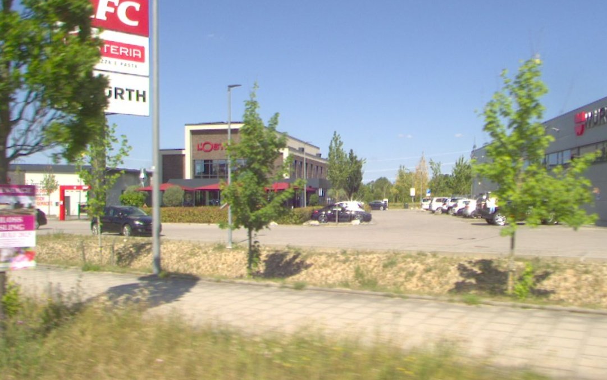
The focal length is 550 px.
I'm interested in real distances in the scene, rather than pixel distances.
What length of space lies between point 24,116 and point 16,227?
44.0 inches

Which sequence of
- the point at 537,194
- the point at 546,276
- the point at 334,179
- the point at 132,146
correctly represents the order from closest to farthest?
the point at 537,194 < the point at 546,276 < the point at 132,146 < the point at 334,179

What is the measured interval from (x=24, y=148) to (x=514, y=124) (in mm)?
9095

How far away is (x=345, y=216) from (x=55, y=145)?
3265 centimetres

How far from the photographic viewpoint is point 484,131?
12.0m

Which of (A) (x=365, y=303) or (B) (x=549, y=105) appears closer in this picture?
(A) (x=365, y=303)

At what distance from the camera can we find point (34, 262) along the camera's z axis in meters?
5.98

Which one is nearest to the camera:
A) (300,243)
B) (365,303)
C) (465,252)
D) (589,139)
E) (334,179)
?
(365,303)

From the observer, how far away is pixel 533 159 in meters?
11.4

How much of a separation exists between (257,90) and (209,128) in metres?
45.3

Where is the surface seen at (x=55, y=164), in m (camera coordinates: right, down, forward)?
(-2.70, -0.26, 6.17)

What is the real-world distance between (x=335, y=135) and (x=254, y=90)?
2136 cm

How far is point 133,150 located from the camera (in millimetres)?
20021

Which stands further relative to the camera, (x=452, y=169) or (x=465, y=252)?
(x=452, y=169)

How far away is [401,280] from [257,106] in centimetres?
620

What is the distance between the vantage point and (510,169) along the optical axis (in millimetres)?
11370

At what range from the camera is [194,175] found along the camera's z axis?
6092 centimetres

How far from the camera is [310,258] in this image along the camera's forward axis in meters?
18.3

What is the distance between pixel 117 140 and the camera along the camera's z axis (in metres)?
19.1

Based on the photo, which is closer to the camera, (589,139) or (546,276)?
(546,276)

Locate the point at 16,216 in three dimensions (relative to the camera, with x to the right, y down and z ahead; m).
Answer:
(-2.97, 0.26, 5.86)

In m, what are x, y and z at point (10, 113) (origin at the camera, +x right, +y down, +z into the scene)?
(-2.97, -0.75, 5.79)

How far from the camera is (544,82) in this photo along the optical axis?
1082 centimetres
